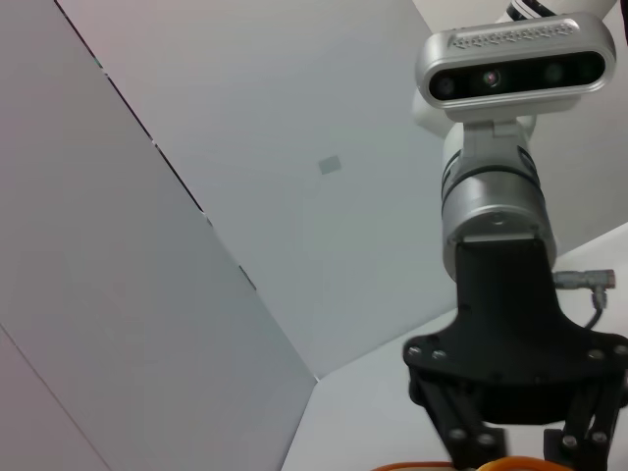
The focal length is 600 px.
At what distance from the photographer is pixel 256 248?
2.827ft

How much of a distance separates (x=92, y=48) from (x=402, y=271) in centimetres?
51.1

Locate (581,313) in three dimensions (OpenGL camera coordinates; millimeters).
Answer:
(275, -76, -606)

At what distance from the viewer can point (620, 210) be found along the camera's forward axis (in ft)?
2.463

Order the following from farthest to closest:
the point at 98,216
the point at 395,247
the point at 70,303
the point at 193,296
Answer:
the point at 395,247 > the point at 193,296 > the point at 98,216 > the point at 70,303

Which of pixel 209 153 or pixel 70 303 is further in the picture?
pixel 209 153

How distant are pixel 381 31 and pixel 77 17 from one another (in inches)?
15.82

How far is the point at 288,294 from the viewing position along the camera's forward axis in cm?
87.2

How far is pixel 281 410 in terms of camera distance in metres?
0.771

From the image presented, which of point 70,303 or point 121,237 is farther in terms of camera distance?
point 121,237

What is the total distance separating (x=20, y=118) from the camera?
620 mm

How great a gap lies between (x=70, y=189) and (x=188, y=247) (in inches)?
7.30

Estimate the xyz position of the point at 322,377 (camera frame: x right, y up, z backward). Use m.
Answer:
(0.022, -0.207, -0.892)

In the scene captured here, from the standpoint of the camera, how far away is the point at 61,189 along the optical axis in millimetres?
620

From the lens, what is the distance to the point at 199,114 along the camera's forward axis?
0.818 metres

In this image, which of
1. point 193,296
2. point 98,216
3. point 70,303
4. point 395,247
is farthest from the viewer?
point 395,247

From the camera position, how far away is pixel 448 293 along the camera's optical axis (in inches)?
32.31

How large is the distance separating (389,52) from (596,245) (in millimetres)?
347

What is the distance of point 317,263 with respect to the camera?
0.852 meters

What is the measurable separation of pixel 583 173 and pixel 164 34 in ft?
1.854

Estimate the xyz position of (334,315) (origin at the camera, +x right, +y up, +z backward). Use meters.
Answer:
(0.039, -0.112, -0.867)

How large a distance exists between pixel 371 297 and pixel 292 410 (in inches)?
7.44
